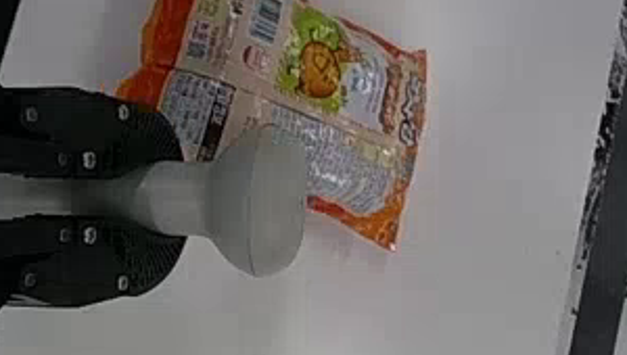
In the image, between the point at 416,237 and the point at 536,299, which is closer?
the point at 416,237

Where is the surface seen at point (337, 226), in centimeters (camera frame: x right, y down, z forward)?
(2.1, 4.2, 38.9)

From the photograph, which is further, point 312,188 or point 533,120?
point 533,120

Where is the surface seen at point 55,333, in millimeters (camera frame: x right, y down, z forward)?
(-168, 102, 292)

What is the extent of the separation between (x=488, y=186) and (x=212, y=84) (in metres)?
0.321

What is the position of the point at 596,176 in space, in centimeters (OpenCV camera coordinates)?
(116.7, -0.4, 184.3)

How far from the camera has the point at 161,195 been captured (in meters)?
0.194

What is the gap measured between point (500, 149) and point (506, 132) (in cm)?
2.0

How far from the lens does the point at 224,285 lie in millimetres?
343

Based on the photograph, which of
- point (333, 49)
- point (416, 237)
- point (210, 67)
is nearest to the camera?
point (210, 67)

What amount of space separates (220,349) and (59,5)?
0.858 ft

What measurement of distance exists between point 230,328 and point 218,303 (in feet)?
0.076

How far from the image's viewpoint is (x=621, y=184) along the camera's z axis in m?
1.927

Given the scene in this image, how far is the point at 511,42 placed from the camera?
0.485m

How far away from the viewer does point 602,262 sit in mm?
1876

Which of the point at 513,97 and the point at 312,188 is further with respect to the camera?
the point at 513,97

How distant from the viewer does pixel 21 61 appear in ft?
0.925

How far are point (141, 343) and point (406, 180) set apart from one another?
0.233 metres

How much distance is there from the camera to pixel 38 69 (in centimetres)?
28.4

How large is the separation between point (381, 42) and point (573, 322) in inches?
74.14

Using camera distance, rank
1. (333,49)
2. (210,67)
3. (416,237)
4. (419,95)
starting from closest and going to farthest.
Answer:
(210,67), (333,49), (419,95), (416,237)

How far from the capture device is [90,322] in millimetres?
302

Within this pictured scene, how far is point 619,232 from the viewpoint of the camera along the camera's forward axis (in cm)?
192.6
